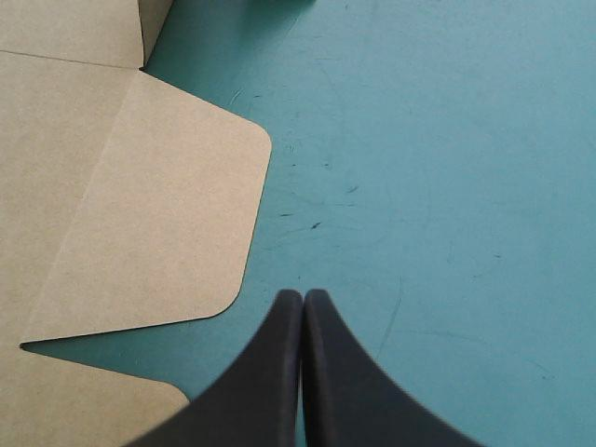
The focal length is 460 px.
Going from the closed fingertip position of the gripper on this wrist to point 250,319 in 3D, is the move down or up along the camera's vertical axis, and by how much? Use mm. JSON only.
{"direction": "down", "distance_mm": 28}

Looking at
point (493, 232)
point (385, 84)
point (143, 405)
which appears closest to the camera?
point (143, 405)

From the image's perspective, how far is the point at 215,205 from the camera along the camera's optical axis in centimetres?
26.3

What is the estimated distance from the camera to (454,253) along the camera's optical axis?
0.836ft

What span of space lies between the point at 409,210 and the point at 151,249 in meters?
0.15

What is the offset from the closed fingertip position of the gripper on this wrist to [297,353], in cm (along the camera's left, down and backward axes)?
(0.1, -0.2, 3.0)

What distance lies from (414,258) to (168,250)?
0.442 ft

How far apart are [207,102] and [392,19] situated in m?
0.15

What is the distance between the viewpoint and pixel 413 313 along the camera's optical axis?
239 mm

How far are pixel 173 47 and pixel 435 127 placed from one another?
0.602ft

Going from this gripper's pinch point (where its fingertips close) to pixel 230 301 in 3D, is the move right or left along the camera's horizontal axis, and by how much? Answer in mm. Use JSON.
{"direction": "left", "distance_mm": 36}

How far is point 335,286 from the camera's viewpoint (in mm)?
244

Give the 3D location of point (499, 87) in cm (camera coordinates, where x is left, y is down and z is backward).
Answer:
(-13.6, -7.7, -31.0)

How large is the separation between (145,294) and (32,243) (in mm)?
70

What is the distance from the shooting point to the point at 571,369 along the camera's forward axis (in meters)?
0.23

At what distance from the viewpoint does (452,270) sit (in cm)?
25.0

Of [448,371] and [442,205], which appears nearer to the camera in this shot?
[448,371]

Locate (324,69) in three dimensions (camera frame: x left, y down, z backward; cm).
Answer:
(-1.9, -9.0, -31.3)

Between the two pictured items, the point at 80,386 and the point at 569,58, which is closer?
the point at 80,386

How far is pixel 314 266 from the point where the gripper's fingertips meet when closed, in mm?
127

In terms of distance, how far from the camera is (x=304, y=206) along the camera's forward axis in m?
0.27

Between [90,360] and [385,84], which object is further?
[385,84]

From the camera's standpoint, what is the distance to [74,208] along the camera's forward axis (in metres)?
0.26

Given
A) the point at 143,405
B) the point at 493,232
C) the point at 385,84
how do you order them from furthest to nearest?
the point at 385,84 → the point at 493,232 → the point at 143,405

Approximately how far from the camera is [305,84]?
0.31 m

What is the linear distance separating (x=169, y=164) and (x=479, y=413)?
210mm

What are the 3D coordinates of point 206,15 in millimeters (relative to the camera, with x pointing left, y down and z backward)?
(65, -134, -332)
